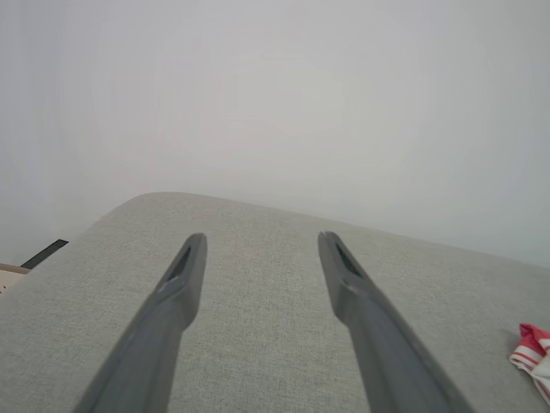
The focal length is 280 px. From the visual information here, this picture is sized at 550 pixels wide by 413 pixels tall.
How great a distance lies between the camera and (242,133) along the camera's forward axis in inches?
21.27

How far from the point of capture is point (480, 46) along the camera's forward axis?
0.416 m

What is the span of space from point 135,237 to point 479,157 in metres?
0.568

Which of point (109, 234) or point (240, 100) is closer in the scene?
point (109, 234)

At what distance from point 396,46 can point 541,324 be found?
414mm

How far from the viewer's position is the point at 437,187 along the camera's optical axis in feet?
1.741

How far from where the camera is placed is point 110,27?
0.485 metres

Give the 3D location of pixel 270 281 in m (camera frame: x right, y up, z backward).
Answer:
(-0.006, -0.082, -0.310)

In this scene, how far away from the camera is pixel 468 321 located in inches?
11.72

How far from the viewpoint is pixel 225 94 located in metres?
0.512

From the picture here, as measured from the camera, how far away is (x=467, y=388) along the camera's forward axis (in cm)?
23.8

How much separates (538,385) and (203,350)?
0.970 feet

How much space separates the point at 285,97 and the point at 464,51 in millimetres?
285

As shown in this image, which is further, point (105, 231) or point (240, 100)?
point (240, 100)

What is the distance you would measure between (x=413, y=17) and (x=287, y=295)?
0.443 metres

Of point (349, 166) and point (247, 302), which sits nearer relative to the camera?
point (247, 302)

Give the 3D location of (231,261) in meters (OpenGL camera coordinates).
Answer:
(-0.052, -0.064, -0.332)

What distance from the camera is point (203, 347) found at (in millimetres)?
236

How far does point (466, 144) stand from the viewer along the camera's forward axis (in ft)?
1.604

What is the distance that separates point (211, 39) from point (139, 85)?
0.174m

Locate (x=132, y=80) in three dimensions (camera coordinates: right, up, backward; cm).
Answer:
(-28.0, 24.9, -52.5)
